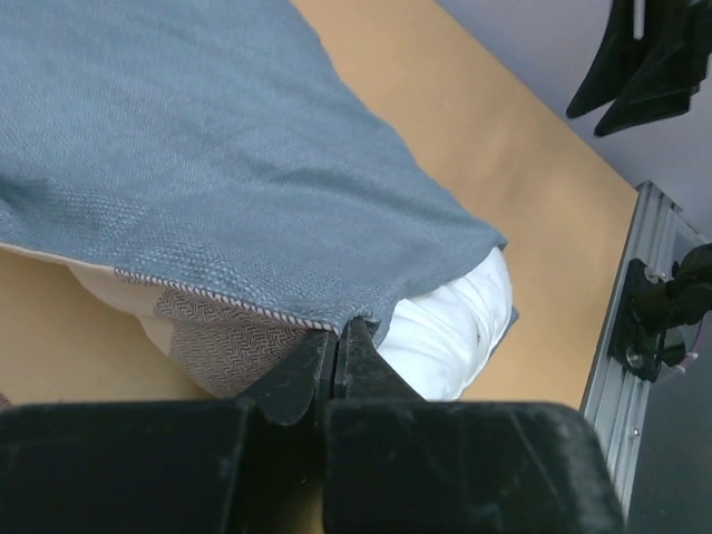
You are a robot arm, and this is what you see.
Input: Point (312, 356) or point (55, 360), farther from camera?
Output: point (55, 360)
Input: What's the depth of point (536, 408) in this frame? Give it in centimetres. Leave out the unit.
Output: 3.3
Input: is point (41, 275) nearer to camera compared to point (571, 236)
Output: yes
